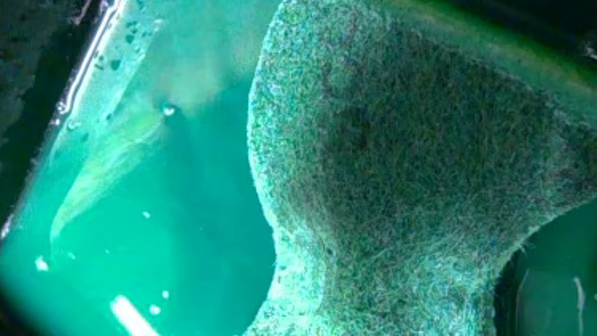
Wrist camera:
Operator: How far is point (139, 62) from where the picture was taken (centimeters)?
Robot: About 14 cm
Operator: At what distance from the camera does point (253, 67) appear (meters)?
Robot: About 0.13 m
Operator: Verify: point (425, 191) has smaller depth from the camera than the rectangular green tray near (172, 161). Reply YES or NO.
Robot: YES
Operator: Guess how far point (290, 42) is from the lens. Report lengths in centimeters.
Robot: About 10 cm
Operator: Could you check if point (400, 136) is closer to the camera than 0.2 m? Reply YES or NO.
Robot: YES
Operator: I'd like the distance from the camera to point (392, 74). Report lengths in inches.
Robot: About 3 in
